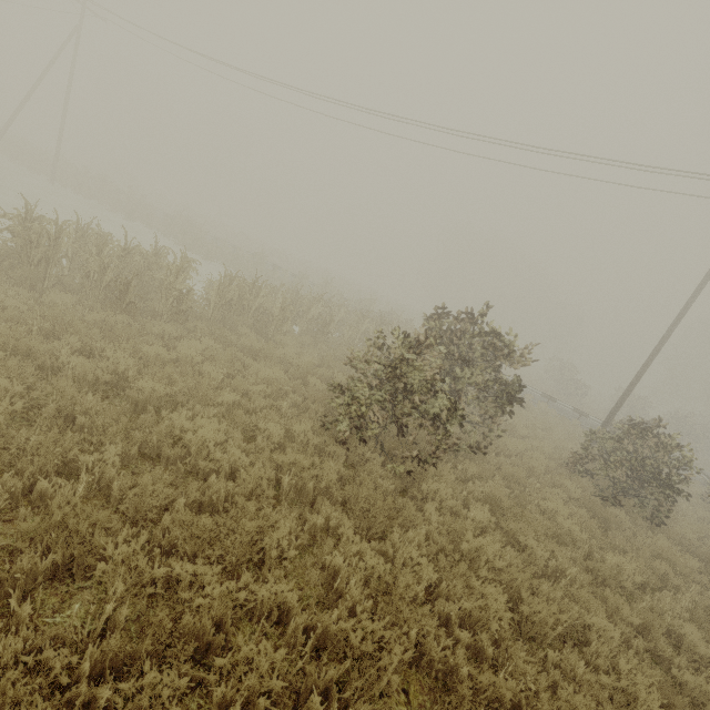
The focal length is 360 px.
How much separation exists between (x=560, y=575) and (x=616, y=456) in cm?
525

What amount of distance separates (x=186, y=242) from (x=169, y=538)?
26.5 meters

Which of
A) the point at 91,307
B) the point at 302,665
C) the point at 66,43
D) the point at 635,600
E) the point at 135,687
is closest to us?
the point at 135,687

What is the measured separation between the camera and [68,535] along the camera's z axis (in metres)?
3.11

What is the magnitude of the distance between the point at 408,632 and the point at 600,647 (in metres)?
2.94

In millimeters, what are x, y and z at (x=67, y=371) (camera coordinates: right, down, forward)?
(-4397, 246, 5422)

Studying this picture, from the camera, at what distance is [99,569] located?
10.1ft

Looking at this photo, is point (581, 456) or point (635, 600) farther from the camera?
point (581, 456)

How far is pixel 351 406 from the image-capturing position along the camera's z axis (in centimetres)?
671

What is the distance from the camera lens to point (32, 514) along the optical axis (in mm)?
3527

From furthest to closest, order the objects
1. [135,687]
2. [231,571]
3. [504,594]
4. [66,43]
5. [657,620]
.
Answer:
[66,43] → [657,620] → [504,594] → [231,571] → [135,687]

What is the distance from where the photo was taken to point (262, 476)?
16.0 feet

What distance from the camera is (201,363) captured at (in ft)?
26.8

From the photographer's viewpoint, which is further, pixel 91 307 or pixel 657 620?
pixel 91 307

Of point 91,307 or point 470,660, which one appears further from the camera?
point 91,307

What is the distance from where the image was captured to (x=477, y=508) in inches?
265

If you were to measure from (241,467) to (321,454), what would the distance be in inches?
65.6

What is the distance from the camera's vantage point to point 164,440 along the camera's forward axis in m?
5.09

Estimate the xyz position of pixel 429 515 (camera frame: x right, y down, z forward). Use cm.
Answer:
(125, 268, 594)

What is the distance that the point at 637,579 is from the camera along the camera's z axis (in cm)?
647
